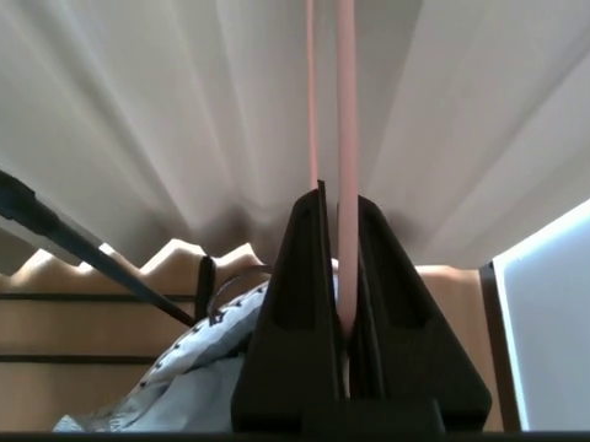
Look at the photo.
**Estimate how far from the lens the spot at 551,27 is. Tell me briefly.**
Maybe 15 inches.

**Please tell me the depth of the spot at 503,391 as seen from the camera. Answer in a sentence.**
I'd estimate 40 inches.

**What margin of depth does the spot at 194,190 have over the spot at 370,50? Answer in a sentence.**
It's 13 inches farther away.

